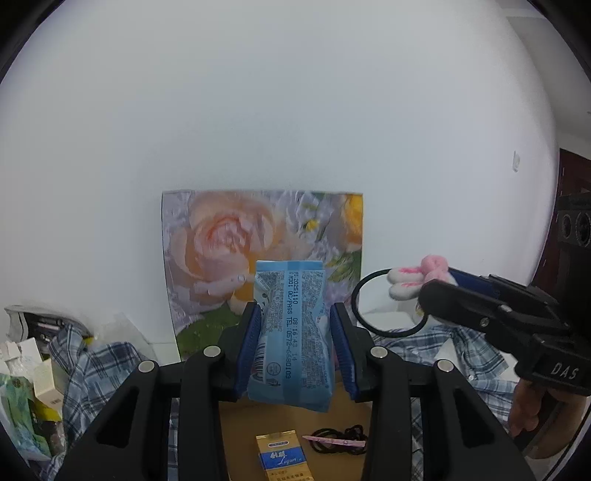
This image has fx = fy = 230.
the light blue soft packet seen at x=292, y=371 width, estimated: 32 mm.
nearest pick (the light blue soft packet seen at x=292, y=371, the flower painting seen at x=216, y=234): The light blue soft packet.
